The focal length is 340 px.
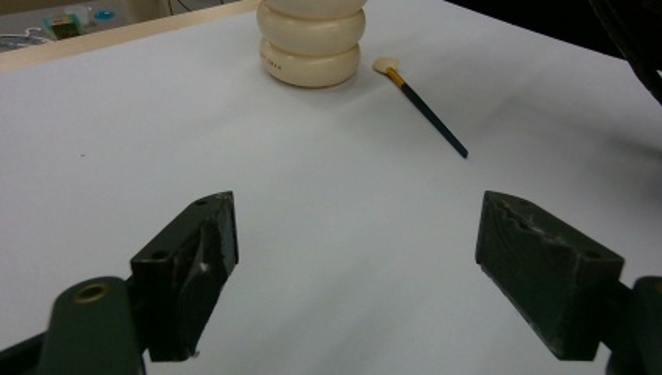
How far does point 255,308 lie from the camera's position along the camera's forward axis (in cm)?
17.8

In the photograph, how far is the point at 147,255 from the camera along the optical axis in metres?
0.065

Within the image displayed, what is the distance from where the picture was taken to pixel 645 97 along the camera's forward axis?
0.375m

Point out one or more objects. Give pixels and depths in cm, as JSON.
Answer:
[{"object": "holder", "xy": [313, 42], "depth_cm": 29.0}]

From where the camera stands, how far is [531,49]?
0.443 m

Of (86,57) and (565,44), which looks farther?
(565,44)

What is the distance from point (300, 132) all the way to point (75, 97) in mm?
198

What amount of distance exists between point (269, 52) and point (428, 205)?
0.203 metres

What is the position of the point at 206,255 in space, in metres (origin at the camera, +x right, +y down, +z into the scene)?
(-0.028, 0.015, 0.078)

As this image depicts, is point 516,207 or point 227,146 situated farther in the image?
point 227,146

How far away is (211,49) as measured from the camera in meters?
0.375

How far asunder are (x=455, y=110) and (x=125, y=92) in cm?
30.7

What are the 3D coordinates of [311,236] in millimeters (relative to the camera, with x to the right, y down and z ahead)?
(-12, 31, 213)

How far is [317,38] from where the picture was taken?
0.288m

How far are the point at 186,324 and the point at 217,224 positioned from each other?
0.079 feet

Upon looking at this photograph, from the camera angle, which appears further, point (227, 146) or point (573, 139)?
point (573, 139)

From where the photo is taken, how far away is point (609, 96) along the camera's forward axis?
1.214 ft

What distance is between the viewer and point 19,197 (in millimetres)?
213
